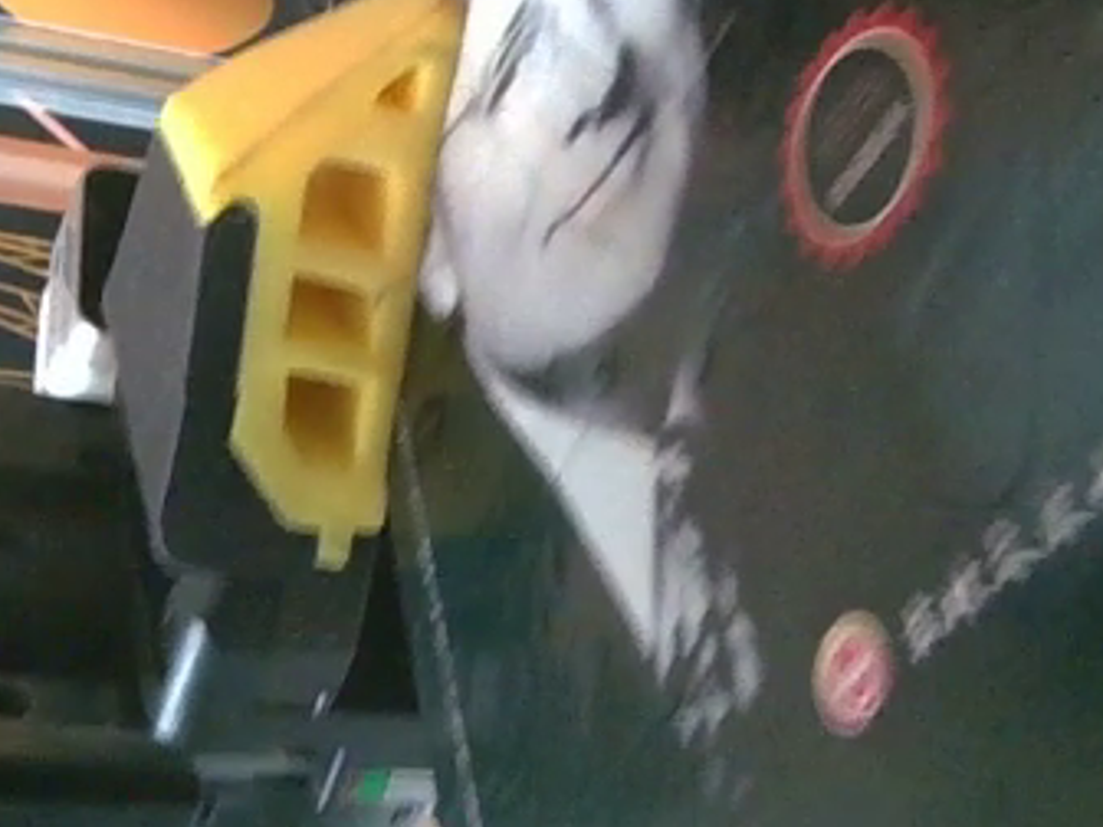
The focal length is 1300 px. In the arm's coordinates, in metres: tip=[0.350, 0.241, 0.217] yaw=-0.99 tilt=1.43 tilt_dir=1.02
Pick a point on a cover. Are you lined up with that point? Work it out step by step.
Cover: pixel (950, 421)
Going straight down, the gripper lands at: (610, 780)
Error right in the picture ≈ 0.039 m
Error up in the picture ≈ 0.009 m
Picture right, in the arm's axes = (cos(yaw), sin(yaw)) = (cos(-0.99), sin(-0.99)) = (0.549, -0.836)
Picture up, in the arm's axes = (-sin(yaw), cos(yaw)) = (0.836, 0.549)
Move = error right · picture right + error up · picture up = 0.039 · (0.549, -0.836) + 0.009 · (0.836, 0.549) = (0.029, -0.028) m
Goal = tip + move = (0.350, 0.241) + (0.029, -0.028) = (0.379, 0.213) m
Distance to move = √(0.029² + (-0.028)²) = 0.040 m
Lined up (within 0.02 m)? 0.040 ≥ 0.02, so no
